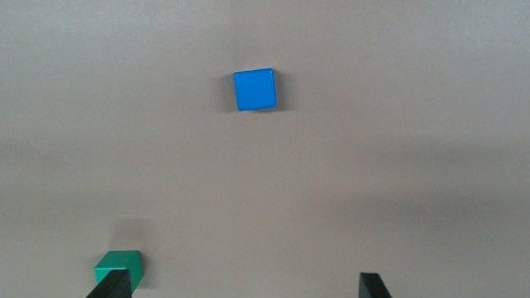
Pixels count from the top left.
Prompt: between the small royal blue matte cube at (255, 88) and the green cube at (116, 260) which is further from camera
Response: The green cube.

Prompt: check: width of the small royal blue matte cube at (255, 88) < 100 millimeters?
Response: Yes.

